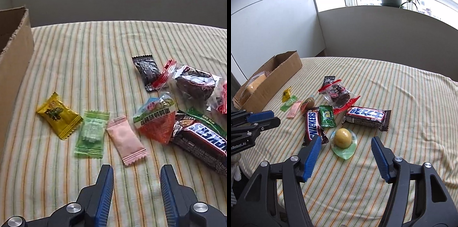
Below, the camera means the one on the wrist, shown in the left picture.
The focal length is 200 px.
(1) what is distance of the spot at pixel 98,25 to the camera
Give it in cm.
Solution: 29.9cm, roughly.
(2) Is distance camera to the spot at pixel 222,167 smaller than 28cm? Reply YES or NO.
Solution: YES
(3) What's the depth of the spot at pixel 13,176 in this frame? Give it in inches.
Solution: 5.8in or so.
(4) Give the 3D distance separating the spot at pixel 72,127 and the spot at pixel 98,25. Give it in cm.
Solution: ~19.6cm
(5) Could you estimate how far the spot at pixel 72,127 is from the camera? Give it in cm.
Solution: Roughly 17.9cm from the viewpoint.
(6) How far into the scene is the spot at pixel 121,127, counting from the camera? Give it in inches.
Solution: Roughly 7.1in.
